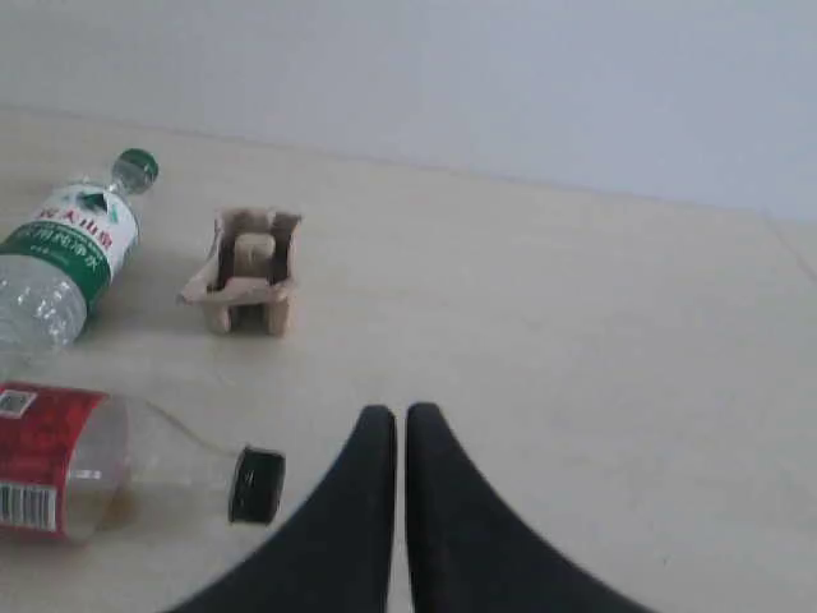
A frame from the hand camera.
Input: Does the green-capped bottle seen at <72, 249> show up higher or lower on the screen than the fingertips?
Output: Higher.
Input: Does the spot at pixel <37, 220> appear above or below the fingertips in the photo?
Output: Above.
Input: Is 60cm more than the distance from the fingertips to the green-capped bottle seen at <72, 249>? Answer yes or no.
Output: Yes.
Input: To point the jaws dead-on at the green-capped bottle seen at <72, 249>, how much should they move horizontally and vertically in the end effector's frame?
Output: Left by 19.6cm, then down by 4.3cm.
